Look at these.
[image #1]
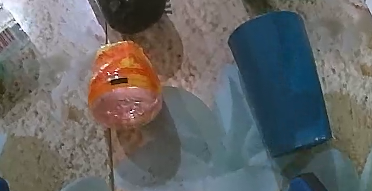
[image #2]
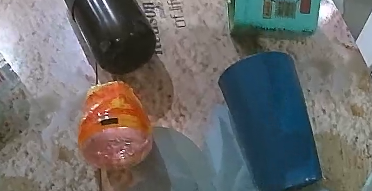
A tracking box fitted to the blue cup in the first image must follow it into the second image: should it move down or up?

down

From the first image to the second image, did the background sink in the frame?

yes

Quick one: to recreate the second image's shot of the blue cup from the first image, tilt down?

no

